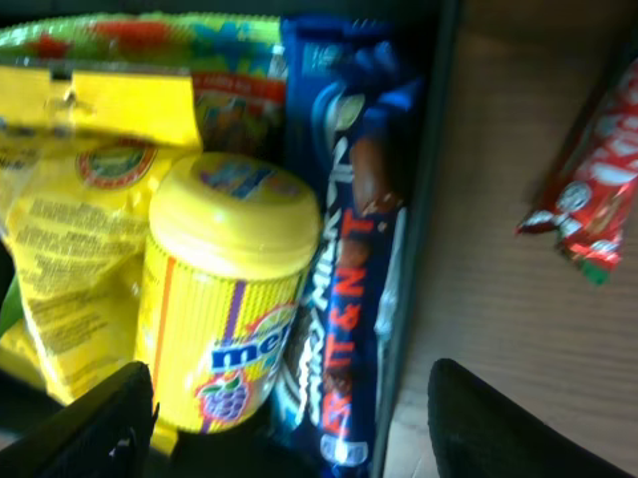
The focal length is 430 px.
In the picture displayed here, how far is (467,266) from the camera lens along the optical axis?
0.632ft

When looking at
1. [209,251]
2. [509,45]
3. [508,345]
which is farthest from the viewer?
[508,345]

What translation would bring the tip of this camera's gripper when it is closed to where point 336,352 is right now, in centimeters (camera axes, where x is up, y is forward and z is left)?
(-0.1, 4.0, -1.3)

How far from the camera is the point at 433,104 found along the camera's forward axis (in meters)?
0.11

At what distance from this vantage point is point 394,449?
22.1 centimetres

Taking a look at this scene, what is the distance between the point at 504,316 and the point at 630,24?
4.68 inches

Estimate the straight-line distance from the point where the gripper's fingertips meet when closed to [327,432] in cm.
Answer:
5.7

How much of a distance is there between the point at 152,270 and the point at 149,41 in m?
0.10

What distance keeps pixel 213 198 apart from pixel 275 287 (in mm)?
33

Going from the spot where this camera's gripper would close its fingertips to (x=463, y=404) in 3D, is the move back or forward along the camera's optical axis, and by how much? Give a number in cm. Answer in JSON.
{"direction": "back", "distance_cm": 1.7}

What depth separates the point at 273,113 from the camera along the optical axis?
17.5 centimetres

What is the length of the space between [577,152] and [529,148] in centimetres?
2.1

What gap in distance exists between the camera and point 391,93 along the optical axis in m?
0.13

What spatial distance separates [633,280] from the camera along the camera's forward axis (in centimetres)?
17.9

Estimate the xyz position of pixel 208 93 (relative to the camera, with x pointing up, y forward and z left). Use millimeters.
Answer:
(59, 170, 45)

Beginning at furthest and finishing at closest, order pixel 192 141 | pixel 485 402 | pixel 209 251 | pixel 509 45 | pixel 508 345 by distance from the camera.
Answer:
pixel 508 345, pixel 509 45, pixel 192 141, pixel 209 251, pixel 485 402

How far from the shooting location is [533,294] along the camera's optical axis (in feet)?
0.62

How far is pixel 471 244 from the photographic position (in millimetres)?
190

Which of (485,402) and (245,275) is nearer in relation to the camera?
(485,402)

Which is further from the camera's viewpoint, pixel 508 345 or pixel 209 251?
pixel 508 345

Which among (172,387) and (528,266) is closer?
(172,387)

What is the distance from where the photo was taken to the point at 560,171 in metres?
0.17

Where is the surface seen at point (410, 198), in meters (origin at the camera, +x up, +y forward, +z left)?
(0.011, 0.124, -0.025)

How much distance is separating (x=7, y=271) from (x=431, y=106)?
20.8 cm

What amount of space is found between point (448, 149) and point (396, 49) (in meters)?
0.06

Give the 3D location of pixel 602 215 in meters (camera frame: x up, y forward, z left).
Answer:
(0.008, 0.154, -0.096)

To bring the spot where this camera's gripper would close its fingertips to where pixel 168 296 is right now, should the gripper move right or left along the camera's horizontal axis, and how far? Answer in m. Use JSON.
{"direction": "left", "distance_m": 0.039}
